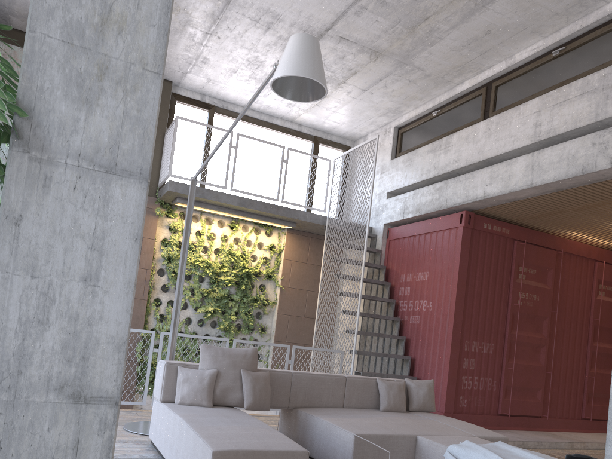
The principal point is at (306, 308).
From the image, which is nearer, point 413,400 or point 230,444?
point 230,444

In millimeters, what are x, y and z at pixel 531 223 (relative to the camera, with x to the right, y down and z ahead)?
(3442, -1295, 8017)

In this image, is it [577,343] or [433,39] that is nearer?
[433,39]

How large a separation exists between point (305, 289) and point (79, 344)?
8.20 m

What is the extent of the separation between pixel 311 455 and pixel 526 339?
4768 millimetres

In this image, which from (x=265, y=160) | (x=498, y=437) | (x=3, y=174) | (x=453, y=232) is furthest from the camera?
(x=265, y=160)

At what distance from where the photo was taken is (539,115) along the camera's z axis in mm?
6355

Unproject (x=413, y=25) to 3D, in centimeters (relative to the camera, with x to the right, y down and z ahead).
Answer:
(133, -350, 648)

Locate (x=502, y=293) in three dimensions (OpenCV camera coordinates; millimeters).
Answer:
(2953, -230, 7858)

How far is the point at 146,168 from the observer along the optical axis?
1709 millimetres

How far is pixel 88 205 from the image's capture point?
1.63 metres

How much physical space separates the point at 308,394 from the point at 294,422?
0.32 meters

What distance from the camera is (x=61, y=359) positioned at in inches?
63.0

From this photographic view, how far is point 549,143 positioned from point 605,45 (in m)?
1.12

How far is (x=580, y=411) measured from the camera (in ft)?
28.3

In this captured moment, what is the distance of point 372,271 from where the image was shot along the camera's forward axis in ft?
30.5

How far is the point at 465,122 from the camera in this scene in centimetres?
772

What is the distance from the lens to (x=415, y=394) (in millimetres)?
5677

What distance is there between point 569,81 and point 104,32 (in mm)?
6073

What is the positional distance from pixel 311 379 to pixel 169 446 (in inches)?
64.5

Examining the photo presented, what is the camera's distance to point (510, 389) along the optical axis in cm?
790

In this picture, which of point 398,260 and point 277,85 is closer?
point 277,85

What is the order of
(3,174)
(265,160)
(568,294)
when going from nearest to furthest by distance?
(3,174), (568,294), (265,160)
